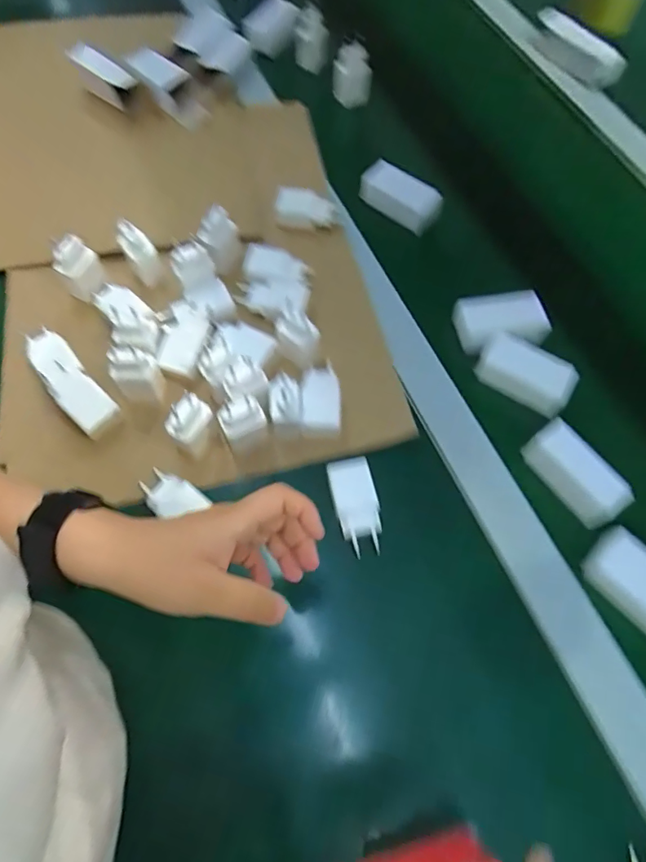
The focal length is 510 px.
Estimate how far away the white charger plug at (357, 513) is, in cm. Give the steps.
Opposite edges: (352, 458), (377, 553)
Physical span ≈ 8.9 cm
Span in pixels = sqrt((377 - 352)^2 + (553 - 458)^2) = 98 px
Distance from the camera = focal length * physical span / span in pixels = 510 * 8.9 / 98 = 46.3 cm
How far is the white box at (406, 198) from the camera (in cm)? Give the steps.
Opposite edges: (363, 173), (436, 219)
Physical span ≈ 10.8 cm
Span in pixels = sqrt((436 - 363)^2 + (219 - 173)^2) = 86 px
Distance from the camera = focal length * physical span / span in pixels = 510 * 10.8 / 86 = 64.0 cm
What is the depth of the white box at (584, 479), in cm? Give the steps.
Opposite edges: (536, 433), (617, 517)
Physical span ≈ 11.1 cm
Span in pixels = sqrt((617 - 536)^2 + (517 - 433)^2) = 117 px
Distance from the camera = focal length * physical span / span in pixels = 510 * 11.1 / 117 = 48.4 cm
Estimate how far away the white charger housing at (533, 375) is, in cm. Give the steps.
Opposite edges: (480, 352), (570, 399)
Physical span ≈ 10.6 cm
Span in pixels = sqrt((570 - 480)^2 + (399 - 352)^2) = 102 px
Distance from the camera = focal length * physical span / span in pixels = 510 * 10.6 / 102 = 53.0 cm
